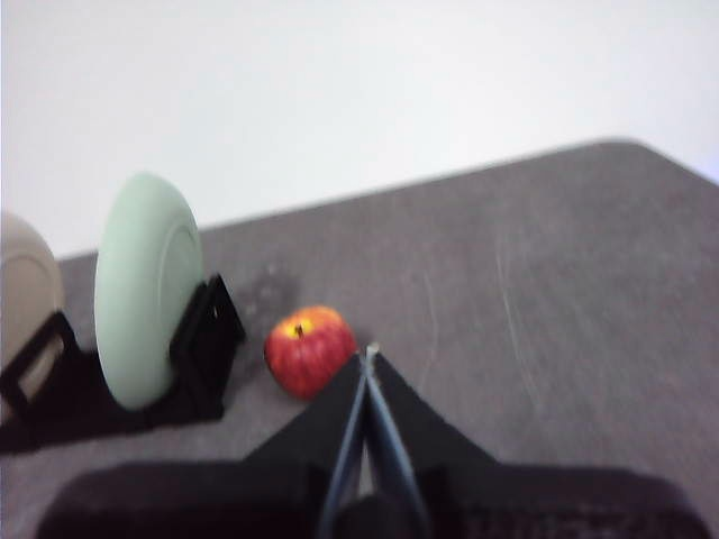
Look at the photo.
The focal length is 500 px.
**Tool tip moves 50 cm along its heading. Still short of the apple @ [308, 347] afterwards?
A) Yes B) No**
B

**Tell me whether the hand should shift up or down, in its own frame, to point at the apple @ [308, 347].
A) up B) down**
B

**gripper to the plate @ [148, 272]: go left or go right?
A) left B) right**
A

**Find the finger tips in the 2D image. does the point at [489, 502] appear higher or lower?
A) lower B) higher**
A

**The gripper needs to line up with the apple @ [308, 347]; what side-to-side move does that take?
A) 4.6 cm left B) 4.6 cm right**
A

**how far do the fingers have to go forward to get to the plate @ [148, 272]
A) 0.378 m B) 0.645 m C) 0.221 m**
C

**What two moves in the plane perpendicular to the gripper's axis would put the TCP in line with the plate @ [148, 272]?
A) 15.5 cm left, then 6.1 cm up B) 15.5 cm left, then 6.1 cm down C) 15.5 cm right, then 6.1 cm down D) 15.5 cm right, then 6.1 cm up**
B

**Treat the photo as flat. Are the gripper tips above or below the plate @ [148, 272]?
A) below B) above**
A

